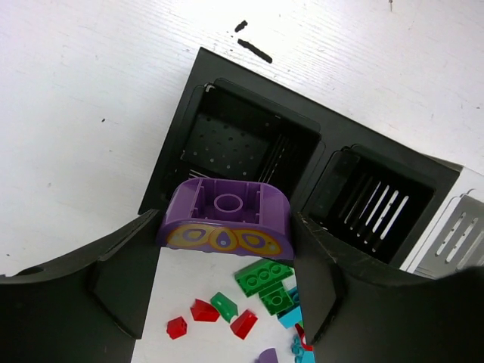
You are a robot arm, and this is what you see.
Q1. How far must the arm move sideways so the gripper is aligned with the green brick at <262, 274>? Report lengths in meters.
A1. Right: 0.036 meters

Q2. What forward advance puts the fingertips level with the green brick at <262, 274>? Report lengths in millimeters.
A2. 60 millimeters

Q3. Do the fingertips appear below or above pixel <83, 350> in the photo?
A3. Above

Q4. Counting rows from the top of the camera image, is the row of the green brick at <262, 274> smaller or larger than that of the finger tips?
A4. Larger

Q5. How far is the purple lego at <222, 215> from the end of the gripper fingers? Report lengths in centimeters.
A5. 1.6 centimeters

